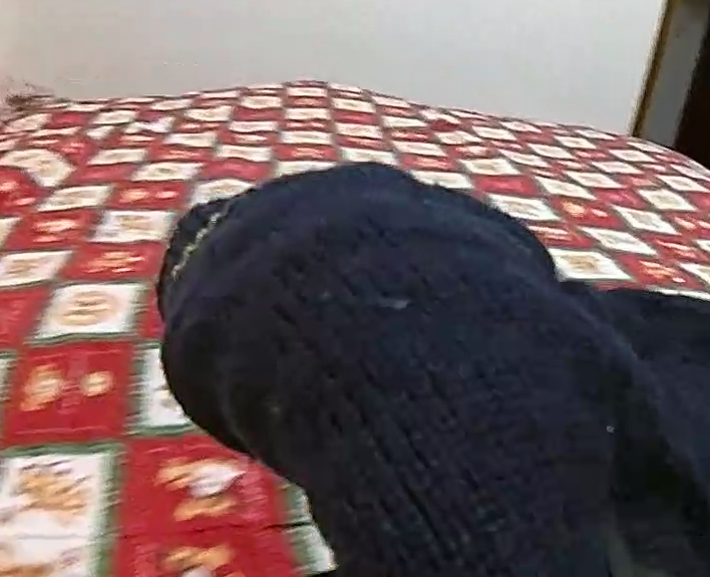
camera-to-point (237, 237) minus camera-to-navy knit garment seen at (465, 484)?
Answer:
1.8 inches
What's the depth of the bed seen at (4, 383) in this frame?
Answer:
15.1 inches
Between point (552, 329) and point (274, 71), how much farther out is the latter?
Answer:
72.5 inches
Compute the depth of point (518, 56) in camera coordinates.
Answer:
83.2 inches
